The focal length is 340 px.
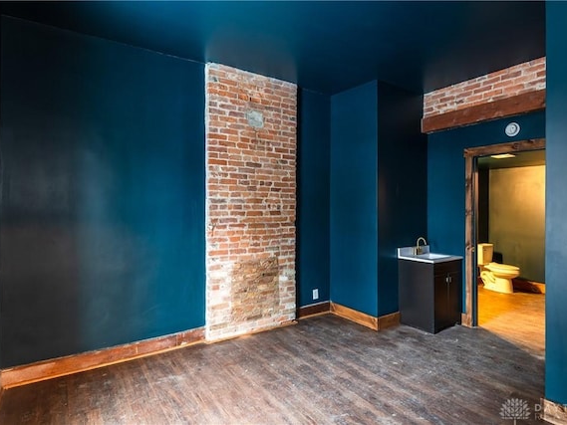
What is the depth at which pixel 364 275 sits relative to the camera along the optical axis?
4.14 m

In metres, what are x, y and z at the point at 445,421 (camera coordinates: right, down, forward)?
(1.06, 1.37, 2.18)

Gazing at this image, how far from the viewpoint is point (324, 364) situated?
9.92 feet

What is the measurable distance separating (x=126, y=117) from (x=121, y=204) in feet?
2.68

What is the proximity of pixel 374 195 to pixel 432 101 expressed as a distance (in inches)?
60.8

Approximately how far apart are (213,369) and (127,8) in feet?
9.79

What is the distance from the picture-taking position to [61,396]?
2553 millimetres

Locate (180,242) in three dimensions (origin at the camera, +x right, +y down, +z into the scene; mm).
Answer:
(-1057, 309, 3501)

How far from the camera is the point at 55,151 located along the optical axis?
288cm

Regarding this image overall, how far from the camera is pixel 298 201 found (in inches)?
173

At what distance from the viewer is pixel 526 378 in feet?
8.90

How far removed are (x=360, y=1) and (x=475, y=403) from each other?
301 centimetres

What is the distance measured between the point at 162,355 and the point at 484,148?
13.5ft

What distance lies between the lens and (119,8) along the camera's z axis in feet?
8.39

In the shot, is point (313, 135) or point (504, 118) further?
point (313, 135)

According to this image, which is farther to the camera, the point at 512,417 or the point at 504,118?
the point at 504,118

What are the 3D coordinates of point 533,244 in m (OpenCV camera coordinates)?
(4.57, 0.58, 6.03)

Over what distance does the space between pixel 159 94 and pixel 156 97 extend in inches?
1.8

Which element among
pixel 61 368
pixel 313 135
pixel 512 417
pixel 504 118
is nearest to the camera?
pixel 512 417

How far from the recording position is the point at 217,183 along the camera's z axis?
3617 millimetres

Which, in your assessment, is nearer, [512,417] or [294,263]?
[512,417]

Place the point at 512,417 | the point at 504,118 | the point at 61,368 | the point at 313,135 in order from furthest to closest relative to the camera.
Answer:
the point at 313,135 → the point at 504,118 → the point at 61,368 → the point at 512,417

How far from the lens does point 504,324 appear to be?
4011 mm
